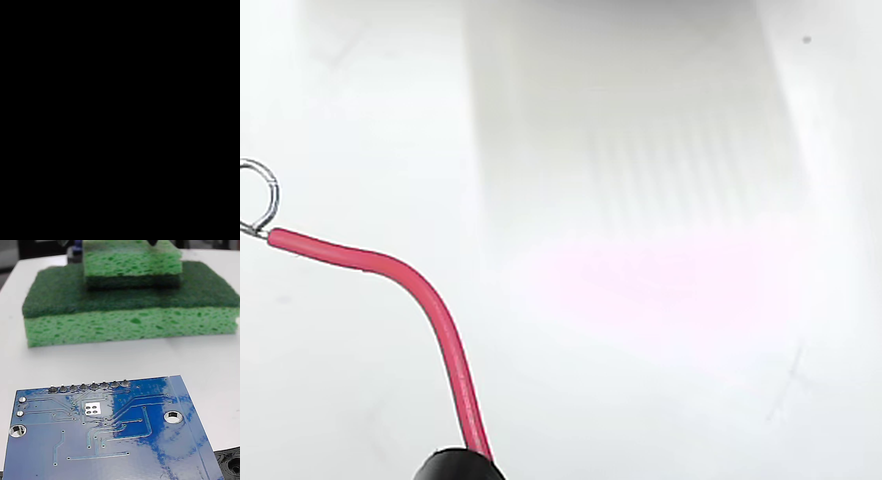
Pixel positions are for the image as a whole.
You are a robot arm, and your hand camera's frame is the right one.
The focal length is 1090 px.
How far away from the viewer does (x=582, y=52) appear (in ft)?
1.011

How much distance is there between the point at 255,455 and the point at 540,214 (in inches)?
3.85

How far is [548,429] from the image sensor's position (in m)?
0.258

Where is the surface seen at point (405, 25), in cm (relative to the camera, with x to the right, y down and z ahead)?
(-4.6, -6.4, 31.4)

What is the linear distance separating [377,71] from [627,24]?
74mm

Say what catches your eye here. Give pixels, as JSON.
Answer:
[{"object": "tiny silver ring terminal", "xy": [248, 197]}]

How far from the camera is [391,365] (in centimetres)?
26.6

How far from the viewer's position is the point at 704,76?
304 mm

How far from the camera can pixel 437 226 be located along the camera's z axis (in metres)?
0.283

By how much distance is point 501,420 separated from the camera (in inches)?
10.20

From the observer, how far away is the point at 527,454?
0.255 m

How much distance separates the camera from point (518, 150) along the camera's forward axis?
11.56 inches

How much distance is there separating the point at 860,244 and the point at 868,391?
0.137 ft

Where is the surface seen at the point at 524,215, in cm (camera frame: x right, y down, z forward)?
(-0.9, -0.6, 28.4)

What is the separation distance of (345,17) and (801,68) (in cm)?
13.6
